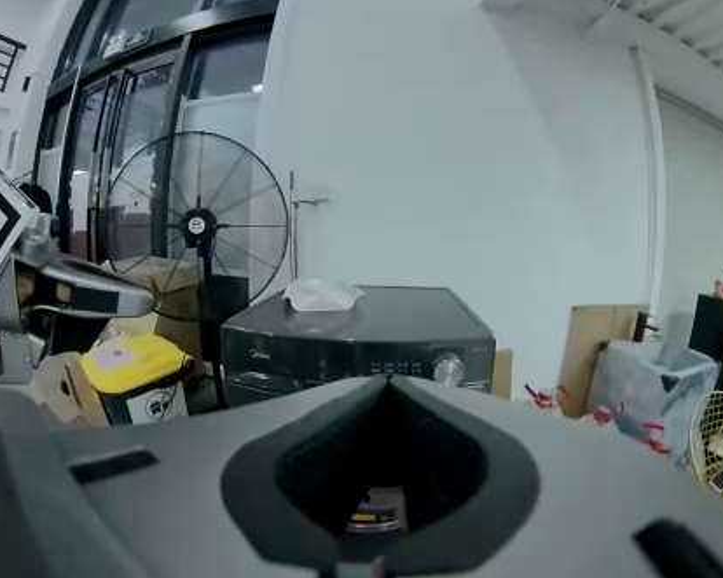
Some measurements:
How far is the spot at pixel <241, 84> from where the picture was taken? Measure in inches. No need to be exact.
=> I'd estimate 58 in.
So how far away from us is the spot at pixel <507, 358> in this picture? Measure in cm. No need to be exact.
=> 126 cm, roughly.
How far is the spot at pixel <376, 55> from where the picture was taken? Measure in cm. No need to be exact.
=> 103 cm, roughly.
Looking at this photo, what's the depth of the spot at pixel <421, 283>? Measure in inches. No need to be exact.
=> It's roughly 50 in from the lens.
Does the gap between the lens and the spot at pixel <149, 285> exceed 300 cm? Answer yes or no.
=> no
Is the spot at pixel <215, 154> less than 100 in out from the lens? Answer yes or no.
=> yes
